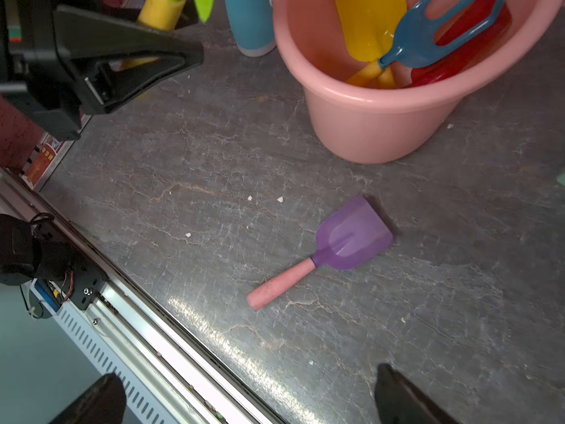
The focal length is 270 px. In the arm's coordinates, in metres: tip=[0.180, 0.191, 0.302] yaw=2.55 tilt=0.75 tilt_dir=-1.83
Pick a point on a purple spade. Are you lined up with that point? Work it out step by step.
Purple spade: at (352, 236)
Going straight down, the gripper lands at: (309, 327)
Offset right in the image ≈ 0.061 m
Offset up in the image ≈ 0.110 m
Image right, in the arm's axes = (cos(yaw), sin(yaw)) = (cos(2.55), sin(2.55)) = (-0.830, 0.558)
Image up, in the arm's axes = (-sin(yaw), cos(yaw)) = (-0.558, -0.830)
Move = offset right * image right + offset up * image up = 0.061 * (-0.830, 0.558) + 0.110 * (-0.558, -0.830) = (-0.112, -0.057) m
New position = tip + move = (0.180, 0.191) + (-0.112, -0.057) = (0.068, 0.134) m
Length of the move = sqrt((-0.112)^2 + (-0.057)^2) = 0.126 m
Lined up (within 0.02 m)? 0.126 >= 0.02, so no
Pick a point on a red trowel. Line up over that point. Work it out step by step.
Red trowel: at (463, 55)
Going straight down, the gripper lands at: (309, 327)
Offset right in the image ≈ 0.167 m
Offset up in the image ≈ 0.250 m
Image right, in the arm's axes = (cos(yaw), sin(yaw)) = (cos(2.55), sin(2.55)) = (-0.830, 0.558)
Image up, in the arm's axes = (-sin(yaw), cos(yaw)) = (-0.558, -0.830)
Move = offset right * image right + offset up * image up = 0.167 * (-0.830, 0.558) + 0.250 * (-0.558, -0.830) = (-0.278, -0.114) m
New position = tip + move = (0.180, 0.191) + (-0.278, -0.114) = (-0.098, 0.077) m
Length of the move = sqrt((-0.278)^2 + (-0.114)^2) = 0.300 m
Already lined up (within 0.02 m)? 0.300 >= 0.02, so no
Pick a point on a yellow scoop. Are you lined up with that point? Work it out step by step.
Yellow scoop: at (367, 26)
Going straight down, the gripper lands at: (309, 327)
Offset right in the image ≈ 0.090 m
Offset up in the image ≈ 0.330 m
Image right, in the arm's axes = (cos(yaw), sin(yaw)) = (cos(2.55), sin(2.55)) = (-0.830, 0.558)
Image up, in the arm's axes = (-sin(yaw), cos(yaw)) = (-0.558, -0.830)
Move = offset right * image right + offset up * image up = 0.090 * (-0.830, 0.558) + 0.330 * (-0.558, -0.830) = (-0.259, -0.224) m
New position = tip + move = (0.180, 0.191) + (-0.259, -0.224) = (-0.079, -0.033) m
Length of the move = sqrt((-0.259)^2 + (-0.224)^2) = 0.342 m
Lined up (within 0.02 m)? 0.342 >= 0.02, so no
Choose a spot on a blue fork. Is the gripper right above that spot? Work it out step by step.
Blue fork: at (426, 34)
Going straight down, the gripper lands at: (309, 327)
Offset right in the image ≈ 0.142 m
Offset up in the image ≈ 0.288 m
Image right, in the arm's axes = (cos(yaw), sin(yaw)) = (cos(2.55), sin(2.55)) = (-0.830, 0.558)
Image up, in the arm's axes = (-sin(yaw), cos(yaw)) = (-0.558, -0.830)
Move = offset right * image right + offset up * image up = 0.142 * (-0.830, 0.558) + 0.288 * (-0.558, -0.830) = (-0.279, -0.160) m
New position = tip + move = (0.180, 0.191) + (-0.279, -0.160) = (-0.099, 0.031) m
Length of the move = sqrt((-0.279)^2 + (-0.160)^2) = 0.322 m
Lined up (within 0.02 m)? 0.322 >= 0.02, so no
